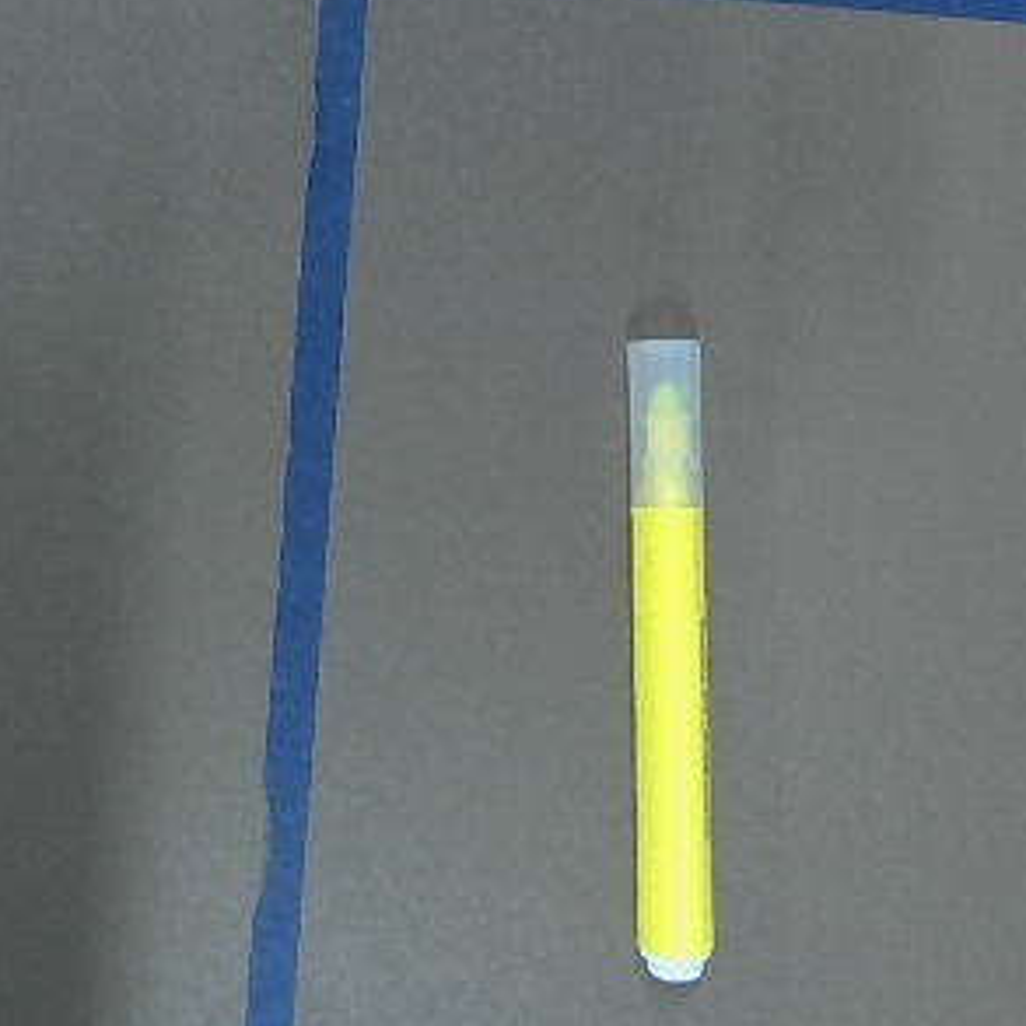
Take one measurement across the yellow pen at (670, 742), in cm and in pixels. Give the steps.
Actual size ≈ 13.7 cm
Opposite edges: (661, 340), (676, 981)
Size in the image = √((676 − 661)² + (981 − 340)²) = 641 px
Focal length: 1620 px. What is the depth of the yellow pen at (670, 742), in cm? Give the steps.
Distance = focal length × actual size / size in the image = 1620 × 13.7 / 641 = 34.6 cm
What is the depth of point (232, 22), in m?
0.348
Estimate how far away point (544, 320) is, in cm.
35.1
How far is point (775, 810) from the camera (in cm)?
35.2
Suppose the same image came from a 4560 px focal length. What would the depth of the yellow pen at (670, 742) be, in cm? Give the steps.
Distance = focal length × actual size / size in the image = 4560 × 13.7 / 641 = 97.5 cm
